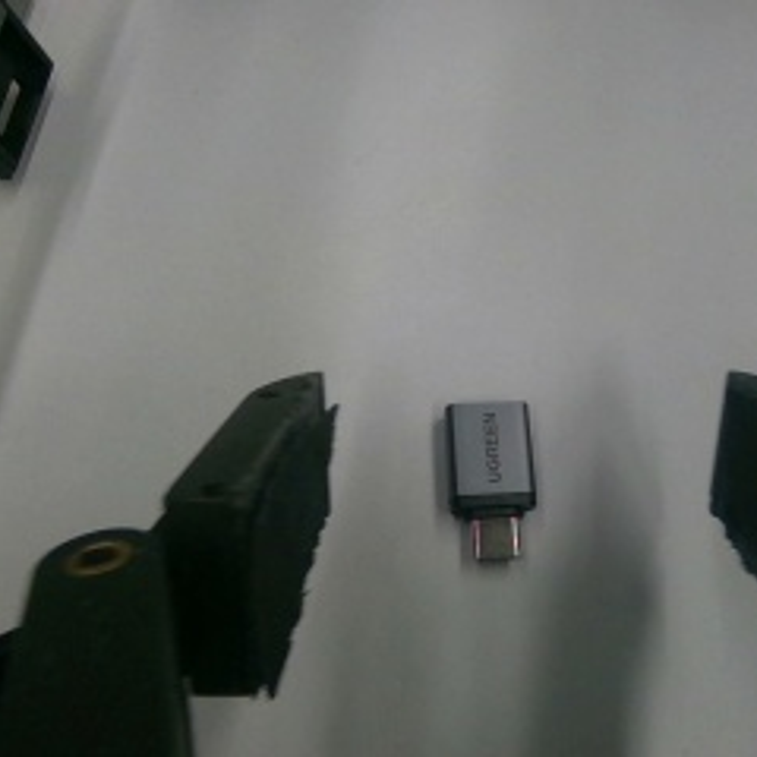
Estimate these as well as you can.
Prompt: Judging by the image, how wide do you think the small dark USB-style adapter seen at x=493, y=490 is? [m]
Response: 0.014 m.

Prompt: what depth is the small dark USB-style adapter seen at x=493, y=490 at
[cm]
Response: 11.2 cm.

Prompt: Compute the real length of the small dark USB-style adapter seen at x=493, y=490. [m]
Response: 0.026 m.

